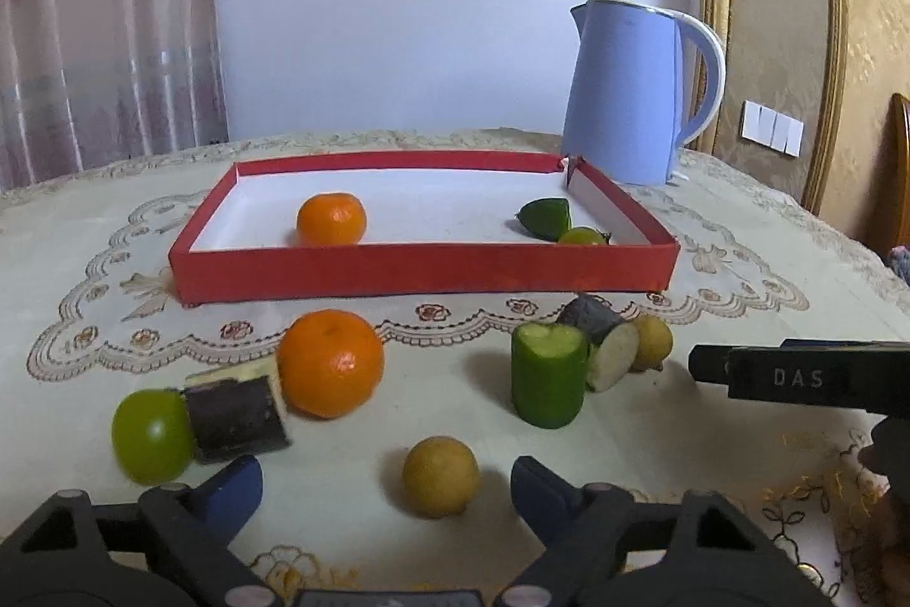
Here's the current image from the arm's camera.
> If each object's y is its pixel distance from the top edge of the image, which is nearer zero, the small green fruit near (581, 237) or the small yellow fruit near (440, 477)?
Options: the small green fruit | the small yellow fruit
the small green fruit
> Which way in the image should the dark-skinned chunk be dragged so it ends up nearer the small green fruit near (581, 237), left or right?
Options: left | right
right
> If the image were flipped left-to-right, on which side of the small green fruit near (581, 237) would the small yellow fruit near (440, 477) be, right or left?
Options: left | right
right
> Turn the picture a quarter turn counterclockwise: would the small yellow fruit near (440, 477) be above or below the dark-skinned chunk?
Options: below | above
above
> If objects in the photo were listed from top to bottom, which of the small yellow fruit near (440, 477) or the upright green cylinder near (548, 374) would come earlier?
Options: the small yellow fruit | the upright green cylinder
the upright green cylinder
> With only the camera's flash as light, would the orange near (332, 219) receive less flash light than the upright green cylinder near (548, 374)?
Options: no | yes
yes
